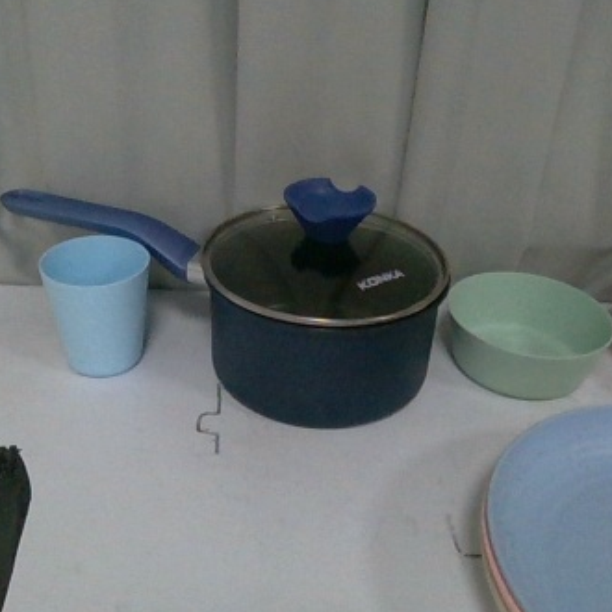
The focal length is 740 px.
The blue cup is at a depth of 506 mm.
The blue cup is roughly 63 mm across.
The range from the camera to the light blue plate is 426 mm.
